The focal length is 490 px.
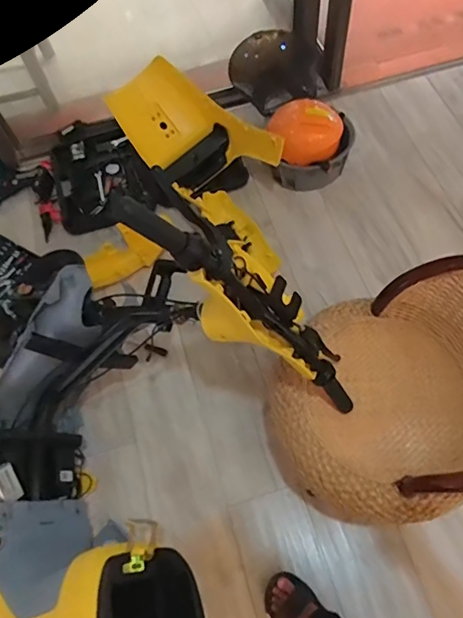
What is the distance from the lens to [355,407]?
106.8 cm

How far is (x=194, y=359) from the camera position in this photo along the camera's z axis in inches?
57.11

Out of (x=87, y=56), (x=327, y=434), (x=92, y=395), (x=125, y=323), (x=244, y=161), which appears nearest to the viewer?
(x=327, y=434)

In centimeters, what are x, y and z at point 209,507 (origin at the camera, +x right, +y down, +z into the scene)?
(-5.9, 53.1, 130.5)

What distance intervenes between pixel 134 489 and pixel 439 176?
4.777 feet

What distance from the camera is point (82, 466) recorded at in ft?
4.36

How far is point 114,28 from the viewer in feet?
6.32

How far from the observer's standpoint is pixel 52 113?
192.2cm

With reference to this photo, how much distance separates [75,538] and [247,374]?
61.7 cm

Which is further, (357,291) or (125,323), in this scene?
(357,291)

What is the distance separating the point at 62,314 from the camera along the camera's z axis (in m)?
1.15

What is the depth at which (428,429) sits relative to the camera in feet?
3.42

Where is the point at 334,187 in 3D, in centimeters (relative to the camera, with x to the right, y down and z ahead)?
(35.9, -42.2, 169.9)

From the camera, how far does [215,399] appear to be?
4.676ft

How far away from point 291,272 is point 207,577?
896 mm

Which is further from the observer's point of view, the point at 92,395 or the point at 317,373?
the point at 92,395

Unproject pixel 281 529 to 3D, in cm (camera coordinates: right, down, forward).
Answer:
(12.7, 56.4, 125.3)

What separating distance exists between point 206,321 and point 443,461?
569mm

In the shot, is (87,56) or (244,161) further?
(87,56)

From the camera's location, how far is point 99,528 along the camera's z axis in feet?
4.24

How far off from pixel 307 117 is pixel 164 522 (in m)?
1.27

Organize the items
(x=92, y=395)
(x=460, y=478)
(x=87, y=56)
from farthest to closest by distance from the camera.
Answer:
(x=87, y=56) > (x=92, y=395) > (x=460, y=478)

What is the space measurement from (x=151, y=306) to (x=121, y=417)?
1.652 ft
